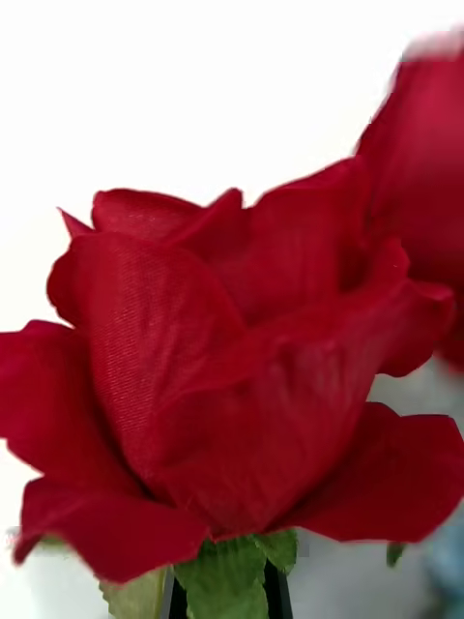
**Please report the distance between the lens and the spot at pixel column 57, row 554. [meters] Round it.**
0.13 meters

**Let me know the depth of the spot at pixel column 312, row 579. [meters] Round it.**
0.12 meters

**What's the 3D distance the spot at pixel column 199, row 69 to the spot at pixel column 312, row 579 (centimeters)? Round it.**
20 centimeters

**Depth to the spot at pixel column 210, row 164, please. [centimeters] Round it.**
15 centimeters

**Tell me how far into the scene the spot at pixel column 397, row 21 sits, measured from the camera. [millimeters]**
164 millimeters

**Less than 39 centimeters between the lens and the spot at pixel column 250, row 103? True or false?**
true

